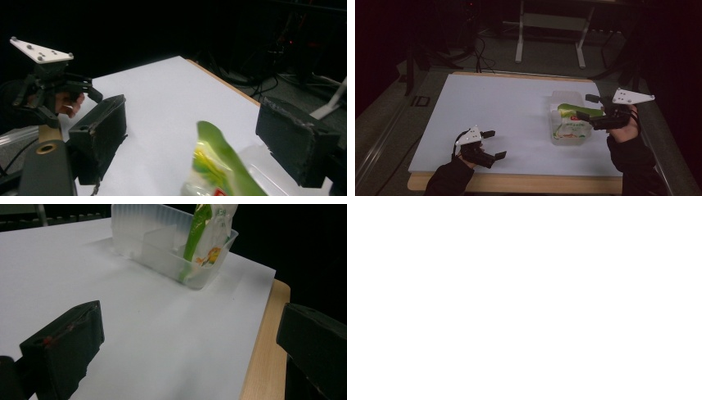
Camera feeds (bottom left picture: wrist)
closer one (the packet near (205, 237), the point at (15, 358)): point at (15, 358)
the point at (32, 260) camera distance (m): 0.300
range to the point at (231, 309) (m): 0.308
the point at (235, 280) range from camera (m): 0.397
